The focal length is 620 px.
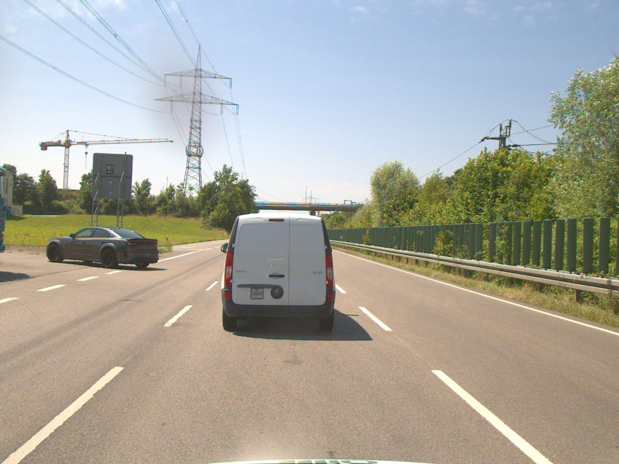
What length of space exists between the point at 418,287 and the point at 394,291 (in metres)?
1.54

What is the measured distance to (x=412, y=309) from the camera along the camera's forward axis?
41.5 ft

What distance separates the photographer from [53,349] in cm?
782

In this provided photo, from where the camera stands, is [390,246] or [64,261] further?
[390,246]

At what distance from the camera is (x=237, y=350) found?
8.36 meters

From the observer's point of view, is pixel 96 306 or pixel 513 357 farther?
pixel 96 306

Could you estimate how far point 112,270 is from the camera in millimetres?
22168

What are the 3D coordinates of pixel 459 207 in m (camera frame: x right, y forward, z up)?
(7.42, 30.99, 1.13)

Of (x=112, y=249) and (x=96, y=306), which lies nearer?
(x=96, y=306)

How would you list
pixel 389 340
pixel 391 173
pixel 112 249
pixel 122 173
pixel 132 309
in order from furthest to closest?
1. pixel 391 173
2. pixel 122 173
3. pixel 112 249
4. pixel 132 309
5. pixel 389 340

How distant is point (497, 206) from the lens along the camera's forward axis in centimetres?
2616

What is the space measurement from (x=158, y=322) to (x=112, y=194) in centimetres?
2796

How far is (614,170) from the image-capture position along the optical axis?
17512 mm

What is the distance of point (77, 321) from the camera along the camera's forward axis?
404 inches

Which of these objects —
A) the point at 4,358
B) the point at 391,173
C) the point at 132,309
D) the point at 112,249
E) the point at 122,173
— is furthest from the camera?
the point at 391,173

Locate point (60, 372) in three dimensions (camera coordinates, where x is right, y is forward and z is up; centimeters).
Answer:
(-264, 659, -142)

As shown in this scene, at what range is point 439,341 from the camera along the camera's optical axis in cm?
894

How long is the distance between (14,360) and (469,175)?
25233 millimetres

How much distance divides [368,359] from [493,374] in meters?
1.48

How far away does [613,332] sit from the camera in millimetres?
10244

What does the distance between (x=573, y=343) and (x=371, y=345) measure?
297 cm

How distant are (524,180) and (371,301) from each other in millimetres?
14042

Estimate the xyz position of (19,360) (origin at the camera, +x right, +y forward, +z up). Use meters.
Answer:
(-3.32, 7.09, -1.40)
